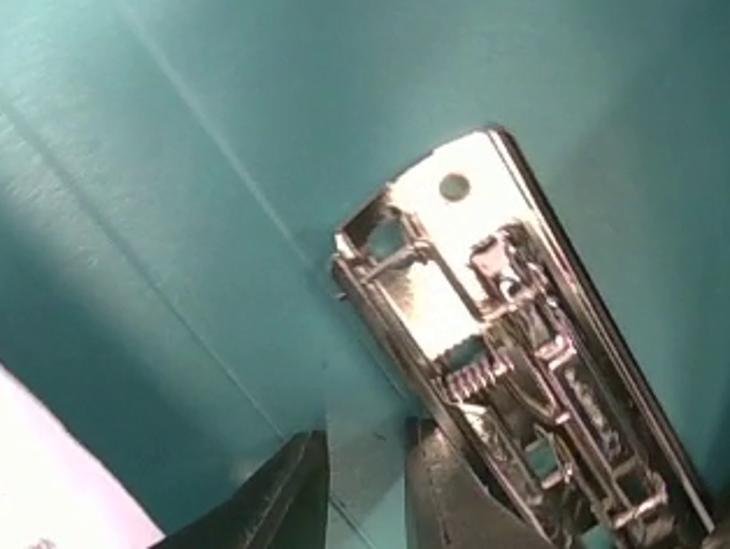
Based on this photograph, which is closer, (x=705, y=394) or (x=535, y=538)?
(x=535, y=538)

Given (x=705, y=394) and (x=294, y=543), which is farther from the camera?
(x=705, y=394)

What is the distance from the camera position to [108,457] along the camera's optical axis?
0.484 feet

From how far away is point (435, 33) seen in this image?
13.0 centimetres

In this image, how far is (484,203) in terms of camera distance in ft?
0.452

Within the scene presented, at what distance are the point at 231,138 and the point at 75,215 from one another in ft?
0.083

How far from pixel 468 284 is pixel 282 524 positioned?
0.050 metres

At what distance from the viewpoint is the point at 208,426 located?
5.82 inches

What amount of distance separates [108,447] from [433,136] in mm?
72

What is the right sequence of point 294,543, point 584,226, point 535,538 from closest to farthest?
point 535,538, point 294,543, point 584,226

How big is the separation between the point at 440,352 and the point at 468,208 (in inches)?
0.92

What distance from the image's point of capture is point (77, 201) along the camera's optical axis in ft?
0.435

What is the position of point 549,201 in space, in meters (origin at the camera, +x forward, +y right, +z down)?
(0.140, 0.028, -0.011)

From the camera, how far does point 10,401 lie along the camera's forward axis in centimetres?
14.2

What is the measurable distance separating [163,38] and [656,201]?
0.254 feet

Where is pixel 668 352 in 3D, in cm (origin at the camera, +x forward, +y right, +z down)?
(15.2, 5.1, 1.3)

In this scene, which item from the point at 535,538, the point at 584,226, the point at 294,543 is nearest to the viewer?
the point at 535,538

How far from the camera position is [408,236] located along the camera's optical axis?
0.453ft

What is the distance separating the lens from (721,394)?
0.156 m

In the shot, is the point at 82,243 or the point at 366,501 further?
the point at 366,501

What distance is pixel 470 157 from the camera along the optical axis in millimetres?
135

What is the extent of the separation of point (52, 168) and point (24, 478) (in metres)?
0.052

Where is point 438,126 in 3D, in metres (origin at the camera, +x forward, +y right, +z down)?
(0.134, 0.011, -0.021)
